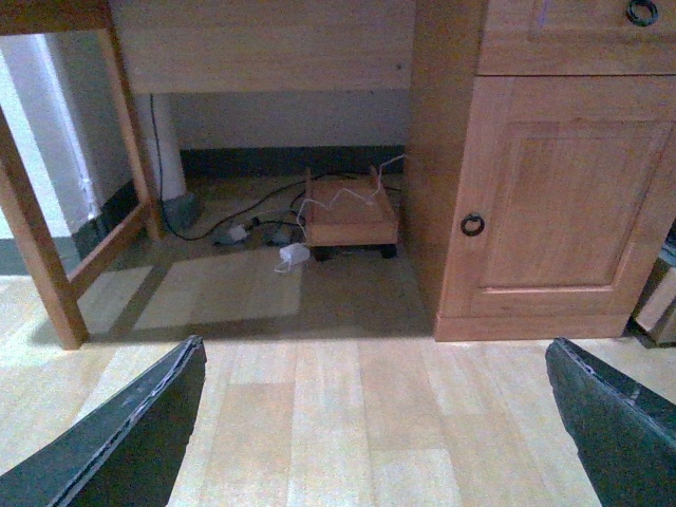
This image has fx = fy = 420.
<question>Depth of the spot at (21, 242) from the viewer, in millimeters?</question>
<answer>755 millimeters</answer>
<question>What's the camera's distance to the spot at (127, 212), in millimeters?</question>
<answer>1261 millimeters</answer>
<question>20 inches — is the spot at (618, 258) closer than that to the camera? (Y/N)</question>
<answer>N</answer>
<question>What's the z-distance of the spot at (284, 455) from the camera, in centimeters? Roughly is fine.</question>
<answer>68 centimeters</answer>
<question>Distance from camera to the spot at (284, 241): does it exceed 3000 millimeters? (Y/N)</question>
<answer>N</answer>
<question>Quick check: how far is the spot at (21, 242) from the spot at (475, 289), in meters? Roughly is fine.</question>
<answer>0.86 meters</answer>
